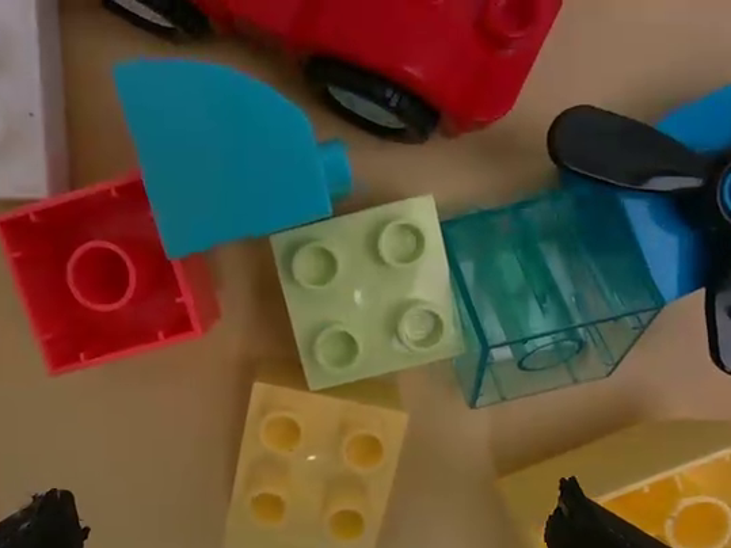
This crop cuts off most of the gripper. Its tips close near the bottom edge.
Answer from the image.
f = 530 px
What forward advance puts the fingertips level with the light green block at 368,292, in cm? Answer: 2.5
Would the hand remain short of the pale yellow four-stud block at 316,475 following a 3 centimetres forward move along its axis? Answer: no
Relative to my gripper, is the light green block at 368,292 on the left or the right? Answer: right
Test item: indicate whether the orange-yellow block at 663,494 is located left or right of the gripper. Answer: right
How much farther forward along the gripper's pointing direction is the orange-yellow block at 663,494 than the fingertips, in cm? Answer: 1.0
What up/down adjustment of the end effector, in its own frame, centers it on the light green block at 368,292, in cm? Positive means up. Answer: 3.5
